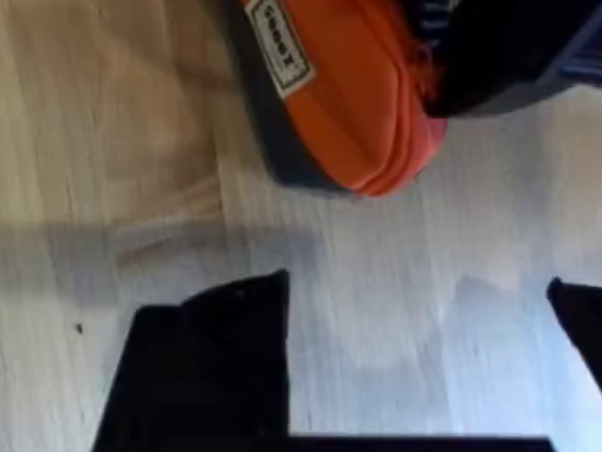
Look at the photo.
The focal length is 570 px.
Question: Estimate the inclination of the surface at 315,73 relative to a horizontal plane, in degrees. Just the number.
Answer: 59

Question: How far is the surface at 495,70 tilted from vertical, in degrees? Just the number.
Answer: 5

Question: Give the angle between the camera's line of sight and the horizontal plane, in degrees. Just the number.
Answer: 76

